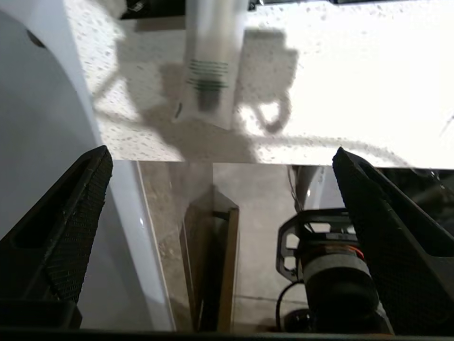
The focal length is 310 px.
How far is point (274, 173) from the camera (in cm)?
113.5
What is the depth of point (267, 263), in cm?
140.3
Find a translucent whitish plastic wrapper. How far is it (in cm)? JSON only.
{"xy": [215, 17], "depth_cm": 18.2}
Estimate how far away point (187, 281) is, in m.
0.85
